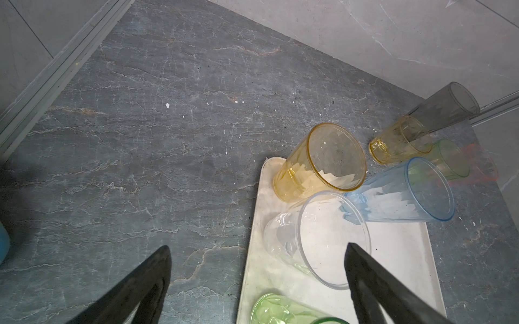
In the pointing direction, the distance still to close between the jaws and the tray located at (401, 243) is 0.187 metres.
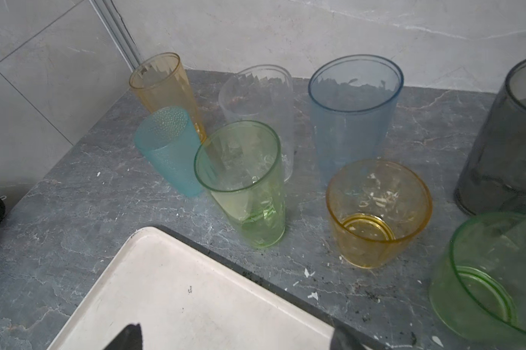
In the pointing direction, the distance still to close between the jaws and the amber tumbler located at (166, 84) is 0.319 metres.
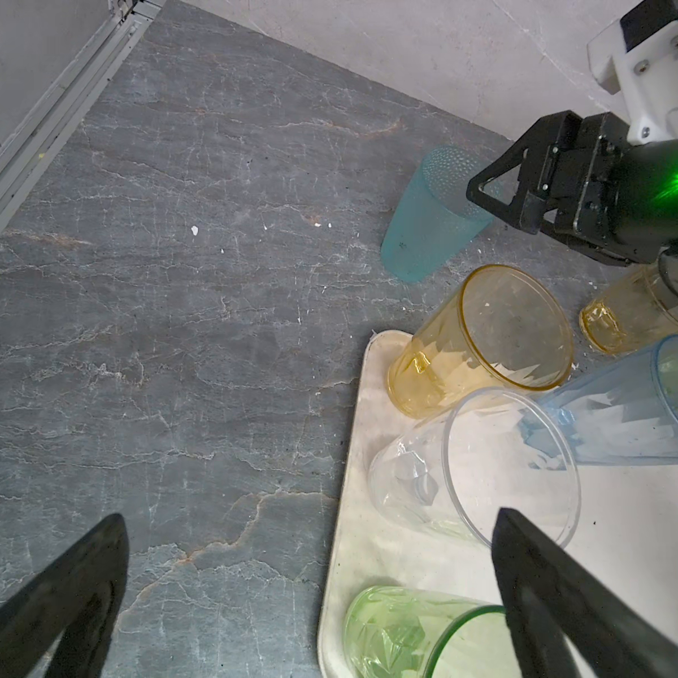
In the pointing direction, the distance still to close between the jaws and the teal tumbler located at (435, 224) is 0.267 metres.
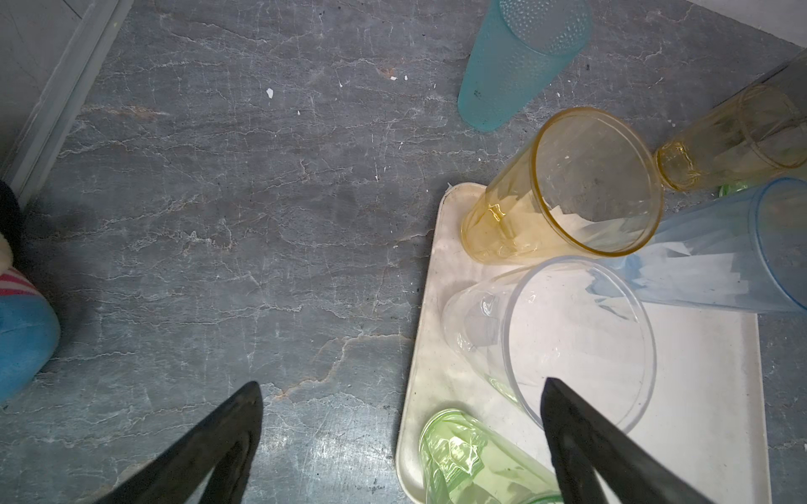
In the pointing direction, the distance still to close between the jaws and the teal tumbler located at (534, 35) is 0.189 metres.
